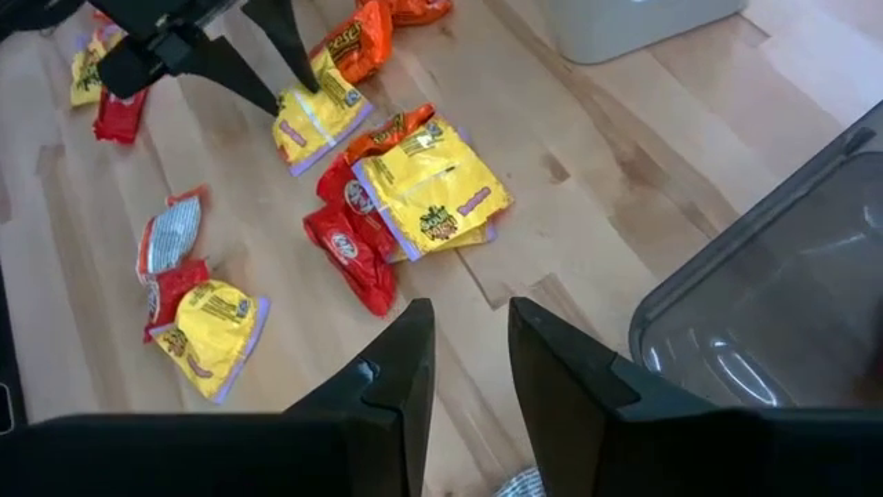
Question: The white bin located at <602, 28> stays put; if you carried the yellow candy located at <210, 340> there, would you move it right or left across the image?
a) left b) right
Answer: b

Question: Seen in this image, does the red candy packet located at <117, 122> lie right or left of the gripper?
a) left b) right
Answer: a

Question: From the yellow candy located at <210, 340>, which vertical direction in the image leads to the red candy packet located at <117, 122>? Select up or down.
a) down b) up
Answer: b

